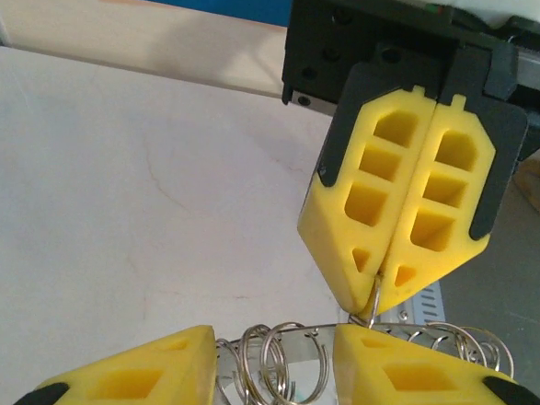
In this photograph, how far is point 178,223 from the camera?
485 mm

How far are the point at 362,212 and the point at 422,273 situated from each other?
0.024m

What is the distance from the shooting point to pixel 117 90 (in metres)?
0.670

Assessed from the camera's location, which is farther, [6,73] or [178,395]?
[6,73]

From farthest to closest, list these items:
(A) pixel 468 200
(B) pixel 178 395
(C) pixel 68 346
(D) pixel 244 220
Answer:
(D) pixel 244 220
(C) pixel 68 346
(A) pixel 468 200
(B) pixel 178 395

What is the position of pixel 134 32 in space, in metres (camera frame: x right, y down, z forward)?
(-0.259, -0.326, 0.694)

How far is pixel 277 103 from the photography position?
69.9cm

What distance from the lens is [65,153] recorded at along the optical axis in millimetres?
548

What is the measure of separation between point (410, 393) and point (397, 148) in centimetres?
6.4

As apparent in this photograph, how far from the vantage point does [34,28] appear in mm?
720

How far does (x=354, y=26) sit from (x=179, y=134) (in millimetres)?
527

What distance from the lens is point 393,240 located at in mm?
98

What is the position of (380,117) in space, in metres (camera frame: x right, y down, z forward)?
(0.031, -0.024, 0.103)

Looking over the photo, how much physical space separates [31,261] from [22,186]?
0.132 metres

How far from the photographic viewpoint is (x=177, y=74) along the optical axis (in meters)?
0.741

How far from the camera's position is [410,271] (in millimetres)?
99

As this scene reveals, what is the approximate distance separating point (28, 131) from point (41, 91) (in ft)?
0.369

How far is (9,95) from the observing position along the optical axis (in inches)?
24.64

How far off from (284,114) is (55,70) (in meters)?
0.449

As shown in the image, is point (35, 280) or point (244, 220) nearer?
point (35, 280)

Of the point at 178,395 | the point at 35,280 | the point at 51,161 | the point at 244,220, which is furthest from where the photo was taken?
the point at 51,161

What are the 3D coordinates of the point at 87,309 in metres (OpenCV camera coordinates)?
(-0.200, 0.118, 0.393)

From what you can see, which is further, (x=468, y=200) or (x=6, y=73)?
(x=6, y=73)
